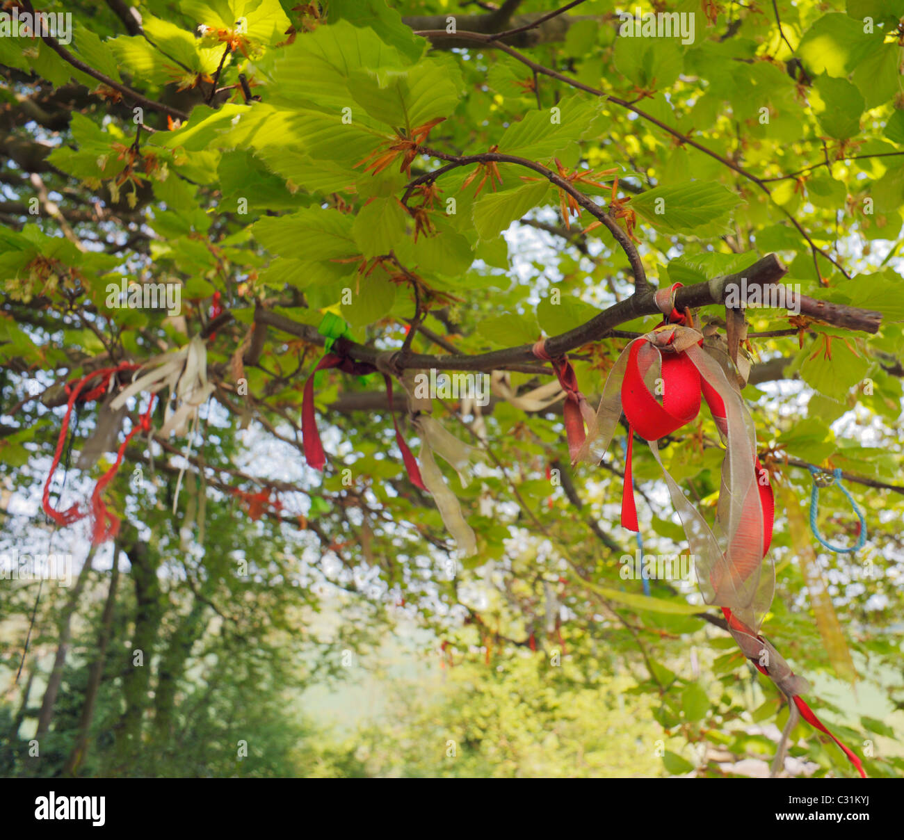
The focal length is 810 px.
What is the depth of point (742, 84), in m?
1.048
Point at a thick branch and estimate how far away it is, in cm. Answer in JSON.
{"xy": [594, 327], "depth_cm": 52.6}
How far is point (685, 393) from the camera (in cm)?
45.9
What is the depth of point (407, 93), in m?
0.488
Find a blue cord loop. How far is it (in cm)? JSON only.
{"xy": [814, 508], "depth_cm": 75.4}
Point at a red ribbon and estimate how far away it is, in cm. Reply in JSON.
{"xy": [665, 424], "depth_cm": 46.1}
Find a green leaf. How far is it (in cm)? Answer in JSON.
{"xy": [328, 67], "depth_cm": 49.2}
